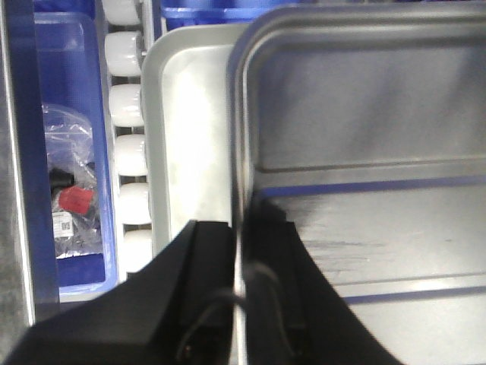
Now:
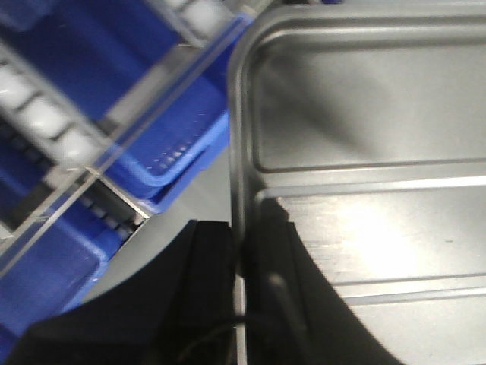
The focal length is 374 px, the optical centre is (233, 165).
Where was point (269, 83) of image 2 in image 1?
[263, 89]
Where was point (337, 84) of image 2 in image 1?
[331, 89]
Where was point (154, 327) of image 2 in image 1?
on the gripper
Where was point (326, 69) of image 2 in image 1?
[321, 75]
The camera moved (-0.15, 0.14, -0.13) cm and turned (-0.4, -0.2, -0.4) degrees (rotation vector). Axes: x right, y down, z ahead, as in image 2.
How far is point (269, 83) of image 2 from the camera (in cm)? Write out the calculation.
Same point in image 1: (263, 89)
Lens distortion: small
Without the rotation = (263, 89) rotated by (0.4, 0.2, 0.4) degrees = (265, 86)
Shift in x = 265 - 269 = -4 px, too small to triangulate
Depth by eye ~ 11.8 cm
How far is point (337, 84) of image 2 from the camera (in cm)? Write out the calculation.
Same point in image 1: (331, 89)
Lens distortion: small
Without the rotation = (331, 89) rotated by (0.4, 0.2, 0.4) degrees = (333, 87)
Shift in x = 333 - 337 = -4 px, too small to triangulate
Depth by eye ~ 12.2 cm
